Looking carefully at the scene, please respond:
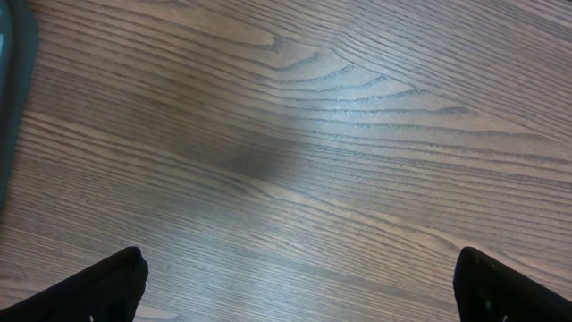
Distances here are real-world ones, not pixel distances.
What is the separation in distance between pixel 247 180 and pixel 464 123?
208 mm

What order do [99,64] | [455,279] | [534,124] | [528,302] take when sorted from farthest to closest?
[534,124] → [99,64] → [455,279] → [528,302]

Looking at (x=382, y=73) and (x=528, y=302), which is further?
(x=382, y=73)

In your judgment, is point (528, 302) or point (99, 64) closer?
point (528, 302)

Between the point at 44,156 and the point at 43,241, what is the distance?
8.2cm

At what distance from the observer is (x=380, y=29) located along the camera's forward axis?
244 millimetres

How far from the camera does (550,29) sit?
25.3cm

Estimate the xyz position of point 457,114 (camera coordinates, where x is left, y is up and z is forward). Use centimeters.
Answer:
(-15.7, 4.4, 26.5)

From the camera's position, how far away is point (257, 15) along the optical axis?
0.23 m

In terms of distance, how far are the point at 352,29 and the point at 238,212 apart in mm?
191

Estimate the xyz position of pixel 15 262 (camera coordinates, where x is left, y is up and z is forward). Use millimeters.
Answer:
(255, -94, 270)

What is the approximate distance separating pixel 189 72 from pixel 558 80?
0.33m

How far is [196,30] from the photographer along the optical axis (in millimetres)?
235

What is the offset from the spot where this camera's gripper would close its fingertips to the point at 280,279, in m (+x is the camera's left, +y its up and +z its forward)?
(0.006, -0.085, 0.197)

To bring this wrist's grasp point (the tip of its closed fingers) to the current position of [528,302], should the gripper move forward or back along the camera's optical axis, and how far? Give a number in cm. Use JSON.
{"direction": "back", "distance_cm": 3.3}

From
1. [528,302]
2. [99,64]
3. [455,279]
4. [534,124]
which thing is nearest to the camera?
[528,302]

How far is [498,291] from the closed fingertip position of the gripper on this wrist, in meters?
0.06

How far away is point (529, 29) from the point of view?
25.2 centimetres

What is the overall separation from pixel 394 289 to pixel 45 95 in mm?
373

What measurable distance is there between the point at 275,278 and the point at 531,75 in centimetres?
30.7

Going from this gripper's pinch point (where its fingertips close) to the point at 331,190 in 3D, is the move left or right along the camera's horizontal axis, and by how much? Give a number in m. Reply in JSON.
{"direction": "right", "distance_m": 0.043}

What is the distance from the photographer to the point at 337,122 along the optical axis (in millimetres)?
260

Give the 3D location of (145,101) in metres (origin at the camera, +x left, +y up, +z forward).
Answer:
(0.120, 0.051, 0.245)

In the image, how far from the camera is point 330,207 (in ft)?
0.91

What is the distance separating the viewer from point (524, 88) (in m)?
0.26

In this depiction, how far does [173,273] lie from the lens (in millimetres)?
284

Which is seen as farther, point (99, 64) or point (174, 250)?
point (174, 250)
